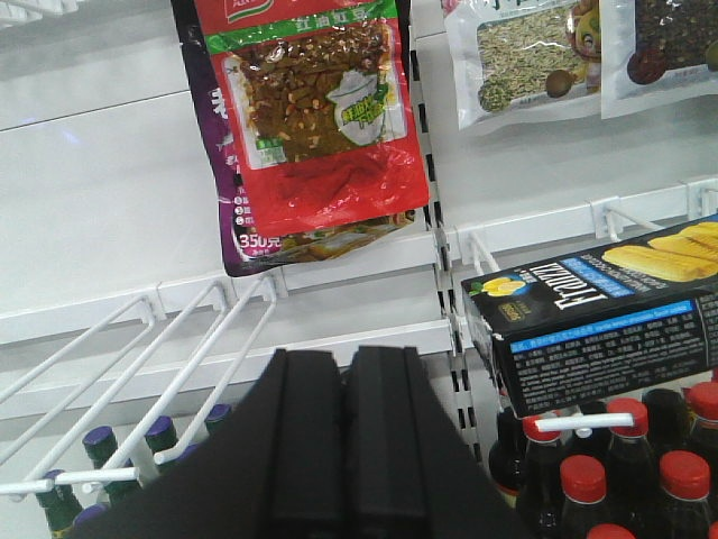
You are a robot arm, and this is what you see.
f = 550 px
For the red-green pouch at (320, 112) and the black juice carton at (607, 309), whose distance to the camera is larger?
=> The red-green pouch
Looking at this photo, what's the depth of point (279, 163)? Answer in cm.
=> 43.8 cm
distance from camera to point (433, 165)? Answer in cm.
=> 54.3 cm
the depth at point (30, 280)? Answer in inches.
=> 22.8 in
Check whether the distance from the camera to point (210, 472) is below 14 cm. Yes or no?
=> Yes
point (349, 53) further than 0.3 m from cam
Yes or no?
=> Yes
